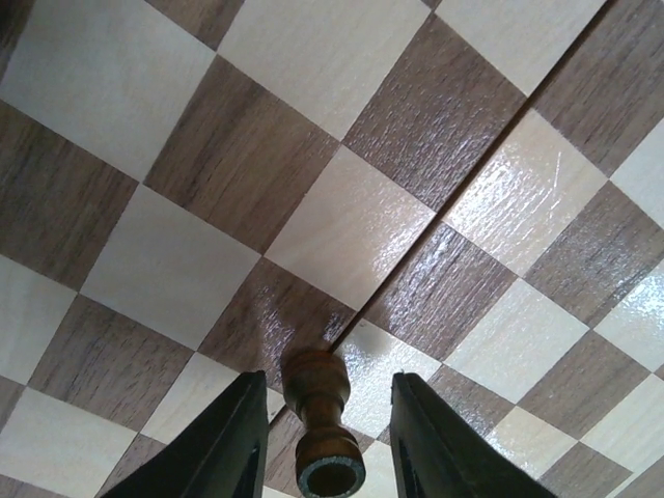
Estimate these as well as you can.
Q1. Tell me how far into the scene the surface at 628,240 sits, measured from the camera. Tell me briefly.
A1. Around 4.0 inches.

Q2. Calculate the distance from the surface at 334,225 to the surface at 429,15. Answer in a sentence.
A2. I'd say 1.8 inches.

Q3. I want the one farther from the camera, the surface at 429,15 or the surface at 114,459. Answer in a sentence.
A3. The surface at 114,459 is more distant.

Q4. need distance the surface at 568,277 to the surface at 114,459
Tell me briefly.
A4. Straight line: 5.1 inches.

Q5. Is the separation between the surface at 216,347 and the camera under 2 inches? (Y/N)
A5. N

